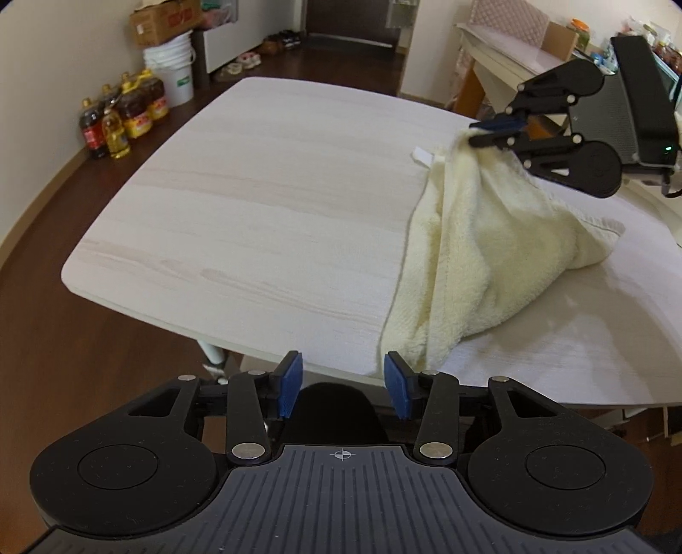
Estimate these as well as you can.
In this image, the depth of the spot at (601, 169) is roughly 0.161 metres.
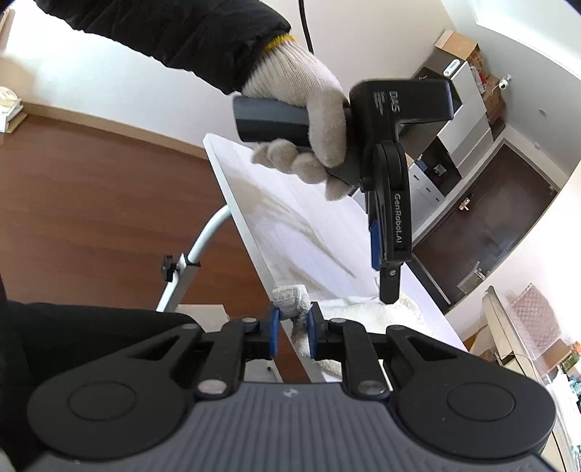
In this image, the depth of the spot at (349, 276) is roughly 0.297 metres.
